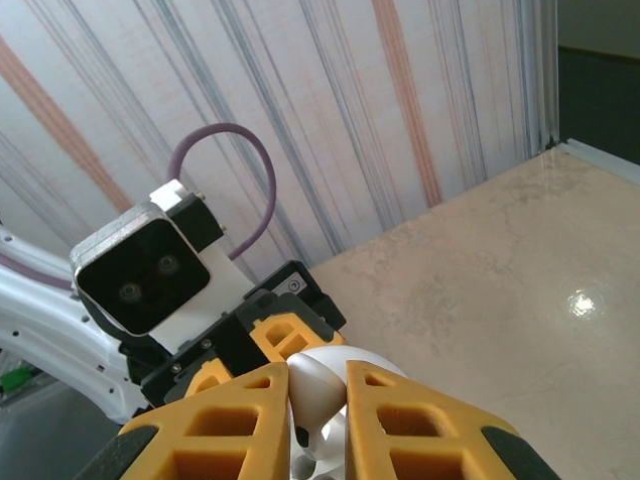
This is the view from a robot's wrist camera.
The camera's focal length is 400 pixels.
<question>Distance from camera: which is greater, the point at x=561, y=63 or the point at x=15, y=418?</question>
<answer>That's the point at x=561, y=63.</answer>
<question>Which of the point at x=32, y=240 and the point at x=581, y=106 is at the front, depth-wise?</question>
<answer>The point at x=32, y=240, by the look of it.</answer>
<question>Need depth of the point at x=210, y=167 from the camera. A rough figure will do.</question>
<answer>Roughly 68 centimeters from the viewpoint.</answer>
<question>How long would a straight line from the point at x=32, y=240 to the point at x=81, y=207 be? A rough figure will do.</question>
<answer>About 11 centimeters, straight-line.</answer>
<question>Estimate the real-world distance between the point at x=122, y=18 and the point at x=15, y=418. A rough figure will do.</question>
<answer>That's roughly 76 centimeters.</answer>
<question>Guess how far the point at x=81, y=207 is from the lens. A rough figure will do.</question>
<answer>Roughly 66 centimeters from the viewpoint.</answer>
